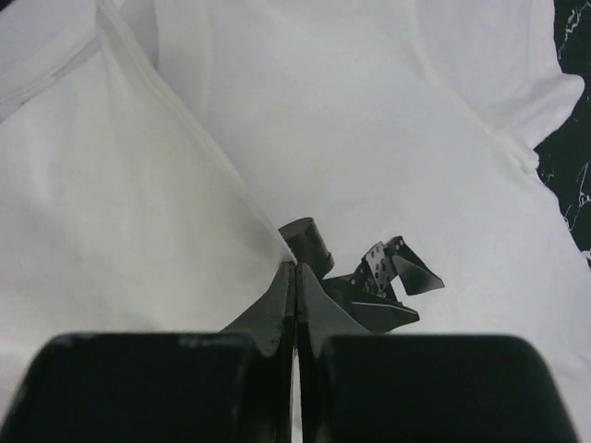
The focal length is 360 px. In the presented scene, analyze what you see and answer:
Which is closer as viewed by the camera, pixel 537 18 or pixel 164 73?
pixel 164 73

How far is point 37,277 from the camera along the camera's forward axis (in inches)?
6.55

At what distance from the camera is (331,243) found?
225 millimetres

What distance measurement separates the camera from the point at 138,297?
169mm

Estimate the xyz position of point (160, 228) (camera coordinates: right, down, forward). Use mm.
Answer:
(-65, 1, 168)

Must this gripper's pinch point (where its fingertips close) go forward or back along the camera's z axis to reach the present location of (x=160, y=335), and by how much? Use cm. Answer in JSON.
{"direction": "back", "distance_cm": 11.4}

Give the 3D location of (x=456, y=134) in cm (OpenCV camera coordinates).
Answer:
(11.5, -6.7, 26.3)

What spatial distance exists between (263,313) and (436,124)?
0.215 m

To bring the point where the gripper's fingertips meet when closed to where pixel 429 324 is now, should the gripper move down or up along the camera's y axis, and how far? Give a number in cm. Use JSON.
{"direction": "down", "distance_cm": 5.2}

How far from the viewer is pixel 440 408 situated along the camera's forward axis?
3.0cm

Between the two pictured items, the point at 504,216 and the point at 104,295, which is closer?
the point at 104,295

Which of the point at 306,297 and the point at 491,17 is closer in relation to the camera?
the point at 306,297

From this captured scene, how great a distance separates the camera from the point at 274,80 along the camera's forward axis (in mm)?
208

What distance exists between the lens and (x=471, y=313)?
0.274 metres

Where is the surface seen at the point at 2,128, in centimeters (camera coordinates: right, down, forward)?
(-13.2, -4.3, 15.9)

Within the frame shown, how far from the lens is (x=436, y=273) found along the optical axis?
25.9 centimetres

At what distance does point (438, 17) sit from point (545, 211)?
183 mm

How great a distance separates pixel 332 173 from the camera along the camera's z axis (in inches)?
8.82

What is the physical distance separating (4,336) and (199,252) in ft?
0.315

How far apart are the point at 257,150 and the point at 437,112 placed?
0.449 feet

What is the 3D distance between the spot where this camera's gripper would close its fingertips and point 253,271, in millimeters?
25

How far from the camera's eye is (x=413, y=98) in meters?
0.247

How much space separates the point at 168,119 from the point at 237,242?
66 mm

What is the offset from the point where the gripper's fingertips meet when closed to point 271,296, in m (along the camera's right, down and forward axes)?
(-0.006, 0.002, -0.042)

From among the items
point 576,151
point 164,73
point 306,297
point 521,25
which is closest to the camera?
point 306,297

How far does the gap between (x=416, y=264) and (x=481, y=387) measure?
22.9 cm

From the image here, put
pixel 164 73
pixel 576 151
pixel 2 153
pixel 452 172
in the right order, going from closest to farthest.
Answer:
1. pixel 2 153
2. pixel 164 73
3. pixel 452 172
4. pixel 576 151
